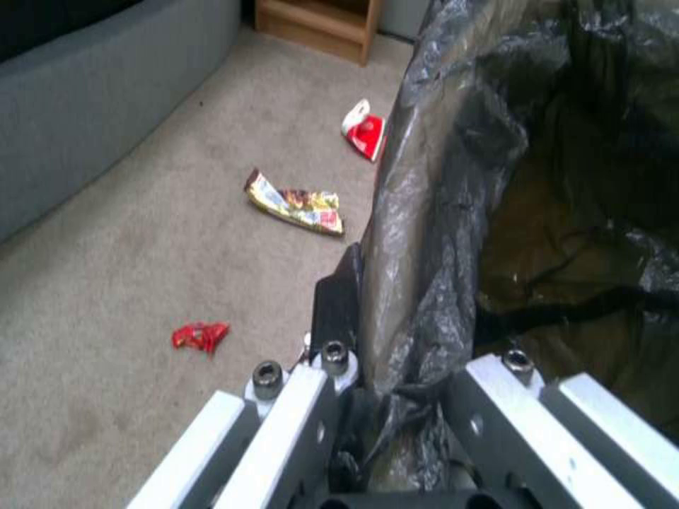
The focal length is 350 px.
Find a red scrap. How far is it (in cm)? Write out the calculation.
Position in the image: (201, 336)
Endpoints: (172, 338), (222, 338)
Size in pixels = 222 - 172 = 50 px
Actual size ≈ 6.6 cm
Distance = focal length * actual size / size in pixels = 350 * 6.6 / 50 = 46.2 cm
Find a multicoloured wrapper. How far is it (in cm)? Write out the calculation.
Position in the image: (312, 211)
Endpoints: (244, 187), (339, 216)
Size in pixels = sqrt((339 - 244)^2 + (216 - 187)^2) = 99 px
Actual size ≈ 18.8 cm
Distance = focal length * actual size / size in pixels = 350 * 18.8 / 99 = 66.5 cm
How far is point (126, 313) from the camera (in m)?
0.483
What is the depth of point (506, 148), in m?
0.136
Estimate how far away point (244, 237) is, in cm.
61.8
